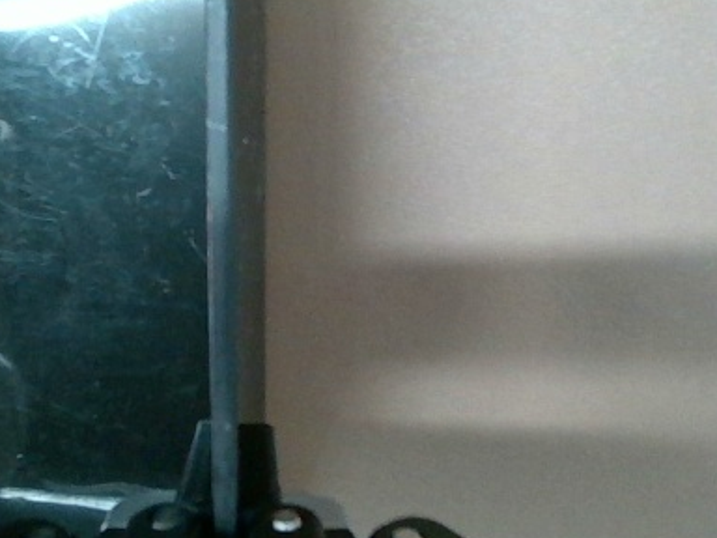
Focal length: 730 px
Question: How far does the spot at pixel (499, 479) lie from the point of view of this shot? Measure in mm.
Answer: About 224 millimetres.

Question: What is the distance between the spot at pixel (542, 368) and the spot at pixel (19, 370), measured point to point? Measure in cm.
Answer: About 16.5 centimetres.

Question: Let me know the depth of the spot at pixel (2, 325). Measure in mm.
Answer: About 230 millimetres.

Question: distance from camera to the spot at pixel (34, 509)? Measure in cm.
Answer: About 23.9 centimetres.

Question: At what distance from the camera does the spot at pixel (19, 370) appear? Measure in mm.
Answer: About 232 millimetres.

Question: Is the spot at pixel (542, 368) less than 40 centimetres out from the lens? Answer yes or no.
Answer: Yes.

